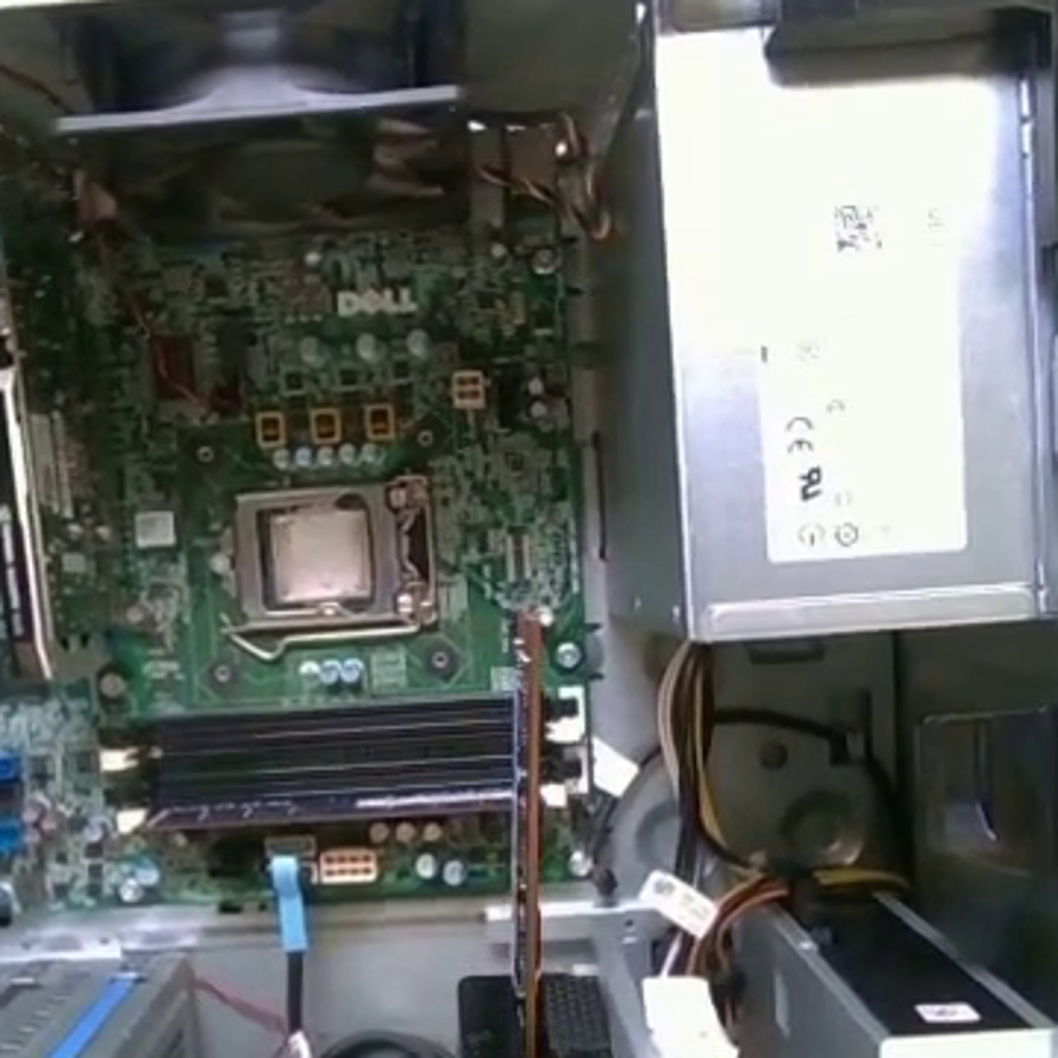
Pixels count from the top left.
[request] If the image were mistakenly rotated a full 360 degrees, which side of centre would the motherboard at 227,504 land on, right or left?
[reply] left
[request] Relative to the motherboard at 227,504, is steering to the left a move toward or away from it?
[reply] toward
